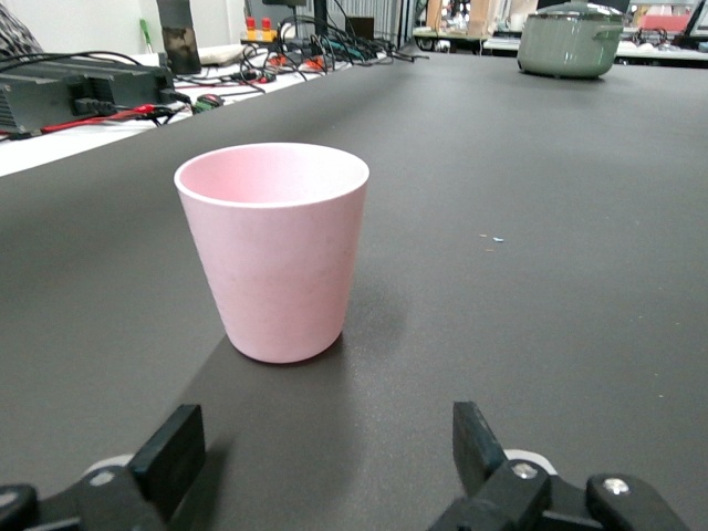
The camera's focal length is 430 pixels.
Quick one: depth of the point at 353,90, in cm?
I'd say 84.6 cm.
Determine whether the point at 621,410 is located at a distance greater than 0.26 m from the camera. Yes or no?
no
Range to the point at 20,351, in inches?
The camera is 7.7 in from the point at 20,351.
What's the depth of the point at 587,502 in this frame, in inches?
About 3.9 in.
